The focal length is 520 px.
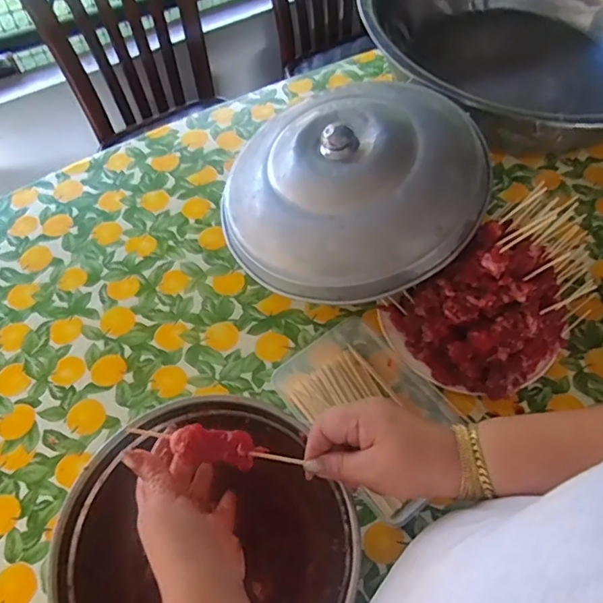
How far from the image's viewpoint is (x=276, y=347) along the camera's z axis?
28.97 inches

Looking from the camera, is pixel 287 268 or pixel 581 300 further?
pixel 581 300

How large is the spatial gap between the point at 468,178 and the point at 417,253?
0.126 m

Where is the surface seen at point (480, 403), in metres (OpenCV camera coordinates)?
(0.237, 0.134, 0.691)

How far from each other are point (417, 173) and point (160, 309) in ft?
1.343

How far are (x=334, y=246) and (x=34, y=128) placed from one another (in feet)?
3.574

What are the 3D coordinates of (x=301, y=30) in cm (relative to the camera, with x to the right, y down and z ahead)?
(0.1, -80.9, 156.3)

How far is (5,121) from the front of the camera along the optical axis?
132.6cm

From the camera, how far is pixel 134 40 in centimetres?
130.9

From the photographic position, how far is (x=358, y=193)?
631 mm

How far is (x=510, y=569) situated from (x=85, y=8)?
1.396 meters

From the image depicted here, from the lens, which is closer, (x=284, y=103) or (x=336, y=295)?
(x=336, y=295)

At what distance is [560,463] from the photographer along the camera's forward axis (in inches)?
14.77

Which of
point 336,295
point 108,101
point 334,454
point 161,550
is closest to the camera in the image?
point 161,550

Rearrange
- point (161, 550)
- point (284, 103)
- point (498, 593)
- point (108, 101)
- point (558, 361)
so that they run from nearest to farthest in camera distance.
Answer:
point (498, 593) < point (161, 550) < point (558, 361) < point (284, 103) < point (108, 101)

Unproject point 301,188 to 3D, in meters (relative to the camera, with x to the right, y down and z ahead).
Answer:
(0.000, -0.139, 0.644)

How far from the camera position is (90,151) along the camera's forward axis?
4.676ft

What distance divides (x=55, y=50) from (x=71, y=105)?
0.451 ft

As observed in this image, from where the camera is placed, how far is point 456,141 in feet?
2.218

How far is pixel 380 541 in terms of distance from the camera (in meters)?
0.612

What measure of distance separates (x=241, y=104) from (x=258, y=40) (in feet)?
2.154

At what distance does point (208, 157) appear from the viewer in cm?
93.7

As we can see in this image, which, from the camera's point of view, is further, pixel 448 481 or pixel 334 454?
pixel 334 454
